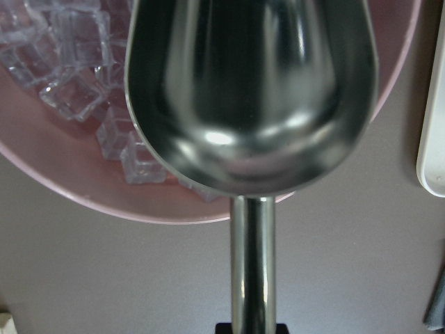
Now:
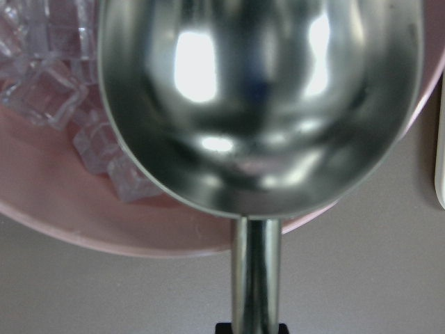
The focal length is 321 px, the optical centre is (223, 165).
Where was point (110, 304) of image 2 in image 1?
[135, 257]
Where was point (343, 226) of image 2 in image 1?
[331, 199]
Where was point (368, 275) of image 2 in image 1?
[351, 240]
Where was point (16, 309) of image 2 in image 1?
[62, 259]
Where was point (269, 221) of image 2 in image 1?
moved
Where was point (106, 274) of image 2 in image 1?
[131, 234]
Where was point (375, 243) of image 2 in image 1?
[358, 214]
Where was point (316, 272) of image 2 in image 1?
[305, 236]
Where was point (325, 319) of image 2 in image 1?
[312, 273]
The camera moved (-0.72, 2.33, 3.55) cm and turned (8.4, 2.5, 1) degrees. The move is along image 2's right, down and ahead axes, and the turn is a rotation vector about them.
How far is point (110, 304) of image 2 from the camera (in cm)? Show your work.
Match in image 1: (135, 257)
Lens distortion: small
Corrected for the turn = (135, 257) rotated by (-8.4, -2.5, -1) degrees = (116, 314)
Disparity in y = 314 − 304 = 10 px
Pixels from centre = 314 − 165 = 149 px
Depth = (focal length × move down − pixels from centre × move ahead) / disparity = (321 × 2.33 − 149 × 3.55) / 10 = (747.93 − 528.95) / 10 = 218.98 / 10 = 21.9 cm
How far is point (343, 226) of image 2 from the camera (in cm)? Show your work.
Match in image 1: (331, 199)
Lens distortion: small
Corrected for the turn = (331, 199) rotated by (-8.4, -2.5, -1) degrees = (319, 245)
Disparity in x = 319 − 343 = -24 px
Pixels from centre = 319 − 223 = 96 px
Depth = (focal length × move right − pixels from centre × move ahead) / disparity = (321 × (-0.72) − 96 × 3.55) / (-24) = (-231.12 − 340.8) / (-24) = -571.92 / (-24) = 23.8 cm
